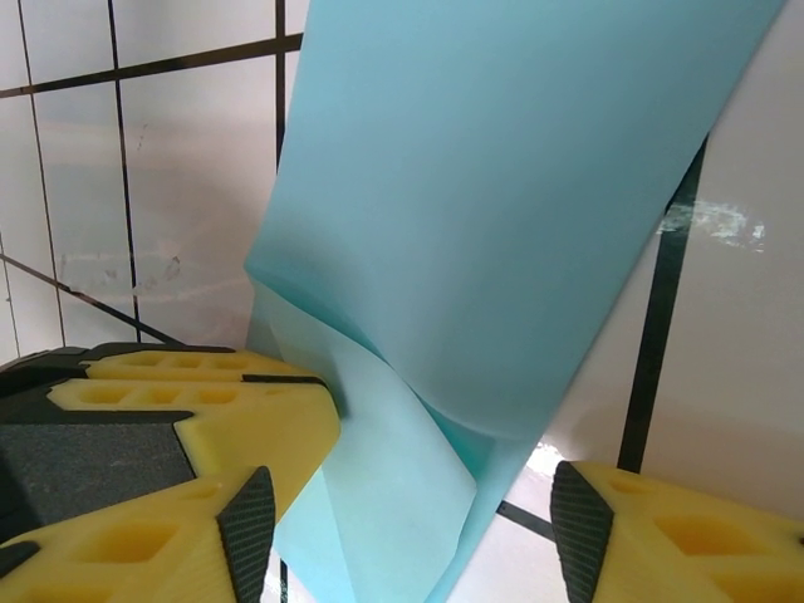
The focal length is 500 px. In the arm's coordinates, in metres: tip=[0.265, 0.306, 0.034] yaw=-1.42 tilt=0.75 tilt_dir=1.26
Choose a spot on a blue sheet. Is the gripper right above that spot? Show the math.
Blue sheet: pixel (486, 156)
Where the gripper would land: (477, 448)
Error right in the picture ~ 0.003 m
Error up in the picture ~ 0.062 m
Picture right, in the arm's axes = (cos(yaw), sin(yaw)) = (cos(-1.42), sin(-1.42)) = (0.150, -0.989)
Picture up, in the arm's axes = (-sin(yaw), cos(yaw)) = (0.989, 0.150)
Move = error right * picture right + error up * picture up = 0.003 * (0.150, -0.989) + 0.062 * (0.989, 0.150) = (0.062, 0.006) m
New position = tip + move = (0.265, 0.306) + (0.062, 0.006) = (0.327, 0.312) m
Distance to move = sqrt(0.062**2 + 0.006**2) = 0.062 m
Lined up (within 0.02 m)? 0.062 >= 0.02, so no
